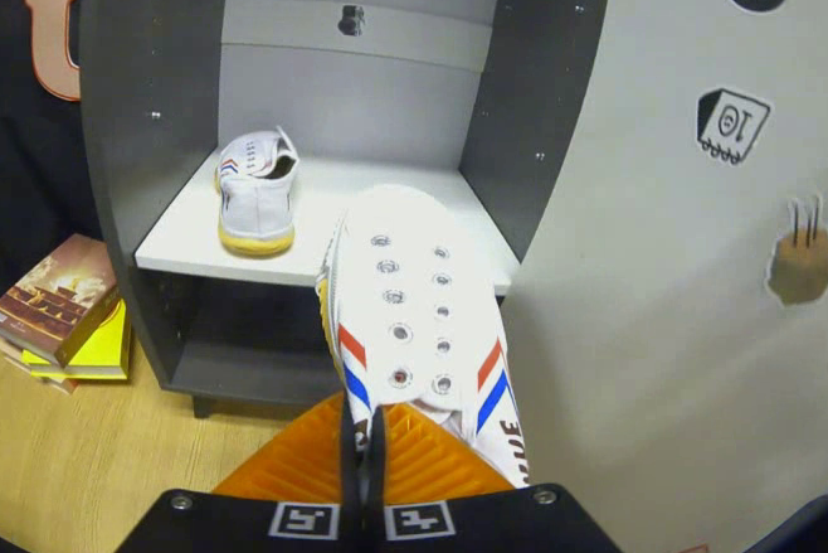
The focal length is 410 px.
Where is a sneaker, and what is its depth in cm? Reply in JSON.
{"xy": [267, 212], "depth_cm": 29.2}
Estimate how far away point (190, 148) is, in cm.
40.1
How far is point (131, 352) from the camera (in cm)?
51.1
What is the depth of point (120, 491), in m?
0.309
